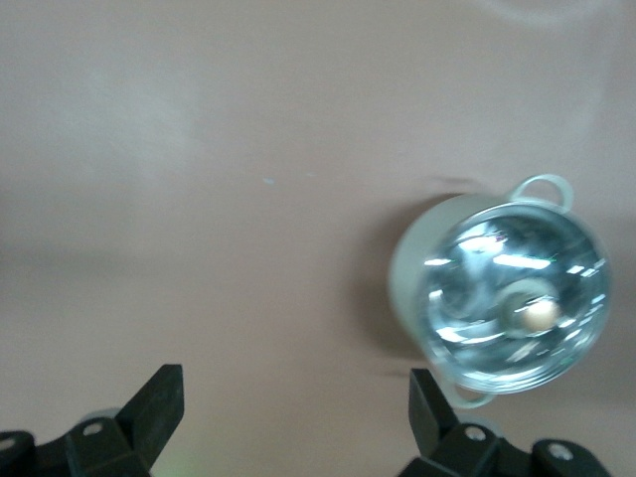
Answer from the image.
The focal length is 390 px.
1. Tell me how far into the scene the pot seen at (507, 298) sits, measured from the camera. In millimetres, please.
427 millimetres
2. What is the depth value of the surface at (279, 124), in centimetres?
53.9 centimetres
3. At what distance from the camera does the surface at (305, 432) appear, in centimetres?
62.5 centimetres
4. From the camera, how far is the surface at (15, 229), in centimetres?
54.2 centimetres
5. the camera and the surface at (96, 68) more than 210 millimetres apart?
yes
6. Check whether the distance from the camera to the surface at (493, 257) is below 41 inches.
yes
